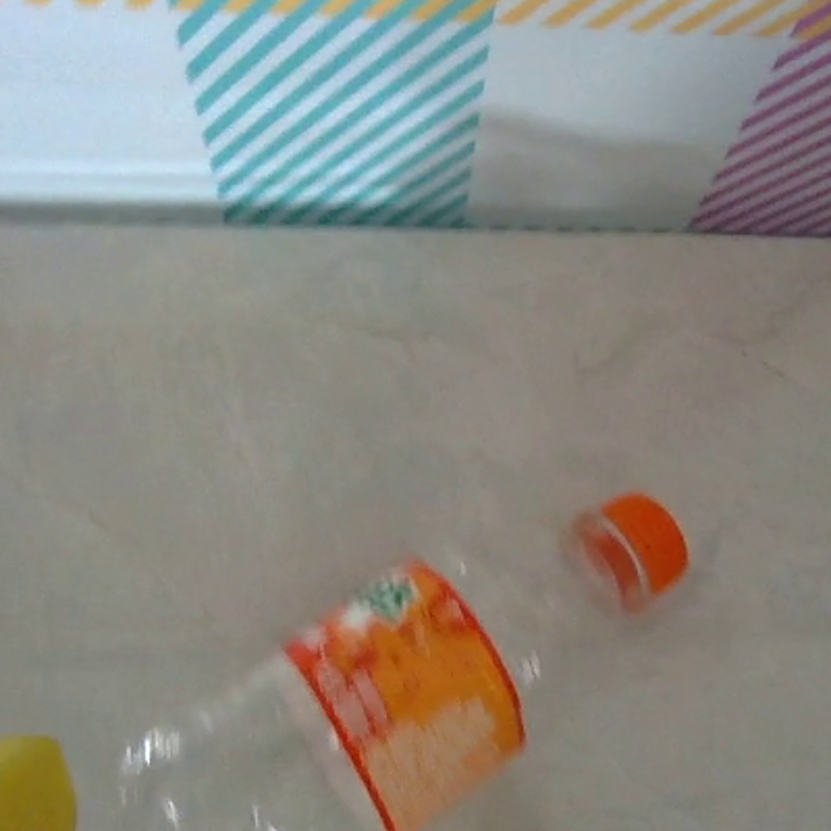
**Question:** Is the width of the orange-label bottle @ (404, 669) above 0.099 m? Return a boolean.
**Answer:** false

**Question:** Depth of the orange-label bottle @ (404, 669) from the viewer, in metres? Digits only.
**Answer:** 0.181

